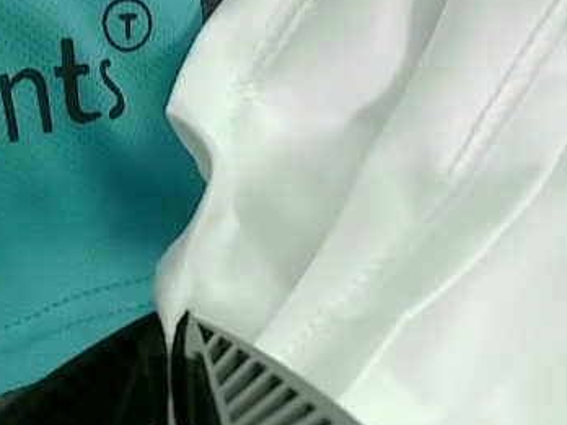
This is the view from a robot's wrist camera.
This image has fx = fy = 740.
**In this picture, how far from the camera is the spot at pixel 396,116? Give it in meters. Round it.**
Estimated at 0.17 meters.

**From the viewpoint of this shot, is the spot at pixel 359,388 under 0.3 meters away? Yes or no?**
Yes.

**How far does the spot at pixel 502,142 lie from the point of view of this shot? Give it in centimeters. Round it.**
About 17 centimeters from the camera.

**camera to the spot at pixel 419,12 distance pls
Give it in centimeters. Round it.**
Estimated at 18 centimeters.

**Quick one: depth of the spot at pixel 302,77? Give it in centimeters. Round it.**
I'd estimate 17 centimeters.

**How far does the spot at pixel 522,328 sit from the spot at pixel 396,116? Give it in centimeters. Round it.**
Straight line: 6 centimeters.

